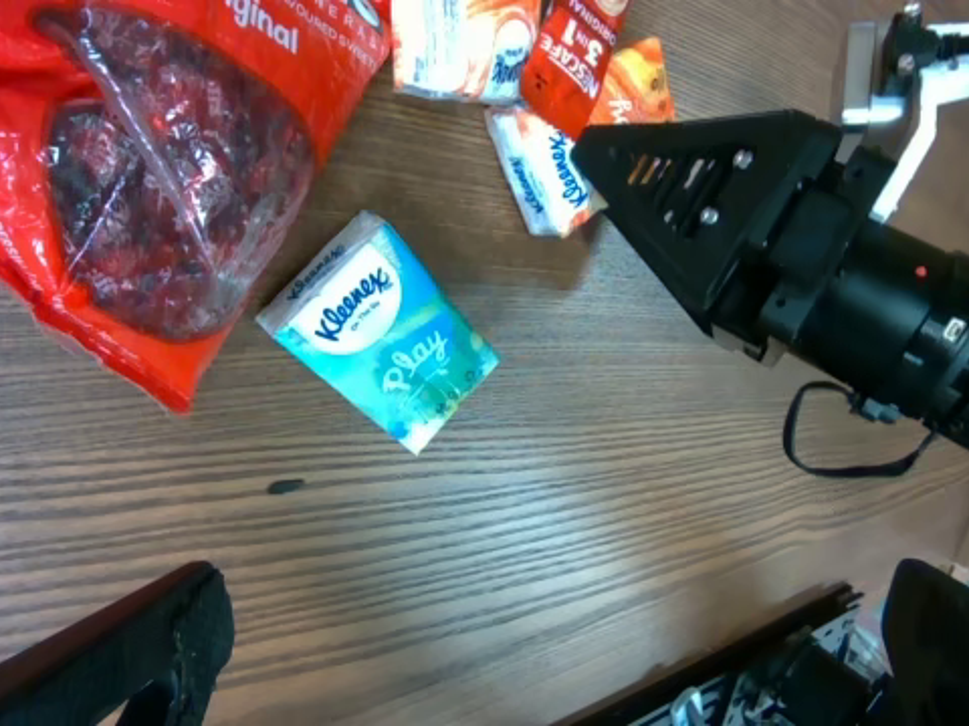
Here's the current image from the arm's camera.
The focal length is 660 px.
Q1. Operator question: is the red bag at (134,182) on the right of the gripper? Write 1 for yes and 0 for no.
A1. 0

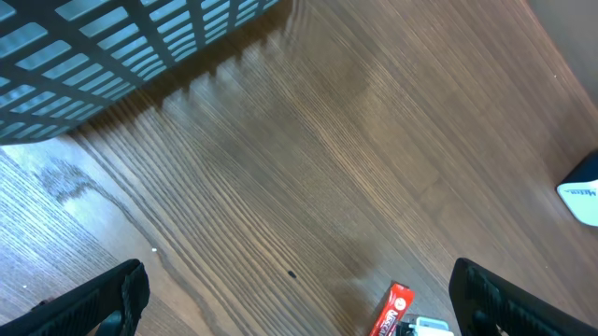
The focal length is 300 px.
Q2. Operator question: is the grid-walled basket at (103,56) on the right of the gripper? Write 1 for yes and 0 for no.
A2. 0

